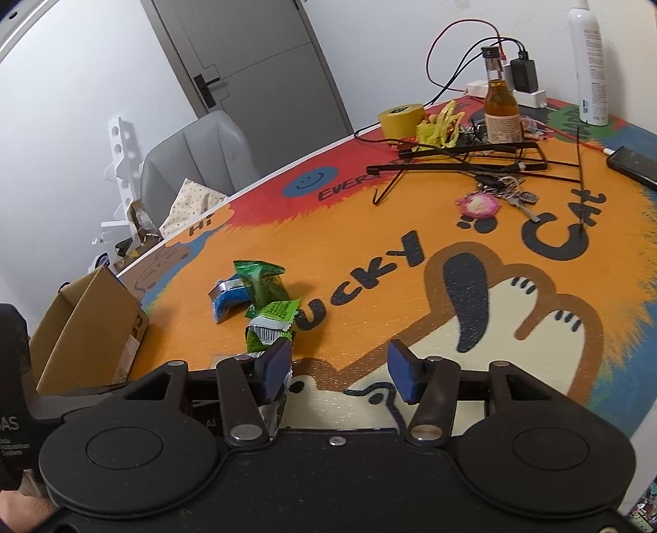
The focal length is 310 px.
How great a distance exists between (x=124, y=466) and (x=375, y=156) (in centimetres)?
50.0

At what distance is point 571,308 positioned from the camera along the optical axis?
175 millimetres

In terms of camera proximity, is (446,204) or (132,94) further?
(132,94)

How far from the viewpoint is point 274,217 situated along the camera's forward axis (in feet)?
1.443

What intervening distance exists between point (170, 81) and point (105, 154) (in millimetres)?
634

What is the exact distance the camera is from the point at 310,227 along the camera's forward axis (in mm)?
379

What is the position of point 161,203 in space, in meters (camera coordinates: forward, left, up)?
(1.008, 0.663, 0.254)

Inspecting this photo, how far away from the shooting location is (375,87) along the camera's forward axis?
51.87 inches

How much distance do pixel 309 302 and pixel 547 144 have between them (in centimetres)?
39.5

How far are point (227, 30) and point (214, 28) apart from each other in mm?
86

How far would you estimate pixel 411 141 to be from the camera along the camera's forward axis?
0.434m

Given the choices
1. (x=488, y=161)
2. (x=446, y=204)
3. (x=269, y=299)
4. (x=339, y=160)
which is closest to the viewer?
(x=269, y=299)

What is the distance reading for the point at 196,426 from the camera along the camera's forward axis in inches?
2.16

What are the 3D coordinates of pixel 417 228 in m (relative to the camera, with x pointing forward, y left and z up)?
(0.303, -0.082, 0.043)

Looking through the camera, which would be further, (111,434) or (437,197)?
(437,197)

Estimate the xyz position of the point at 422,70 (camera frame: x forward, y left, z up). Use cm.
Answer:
(91.0, -30.9, 72.6)

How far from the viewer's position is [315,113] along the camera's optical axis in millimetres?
1875

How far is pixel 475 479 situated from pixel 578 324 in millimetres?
191

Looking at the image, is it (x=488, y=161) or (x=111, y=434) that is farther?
(x=488, y=161)

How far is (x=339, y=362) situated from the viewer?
222 mm

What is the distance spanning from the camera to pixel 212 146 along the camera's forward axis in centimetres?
100.1

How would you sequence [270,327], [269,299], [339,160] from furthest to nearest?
[339,160], [269,299], [270,327]

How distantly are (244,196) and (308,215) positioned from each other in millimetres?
215
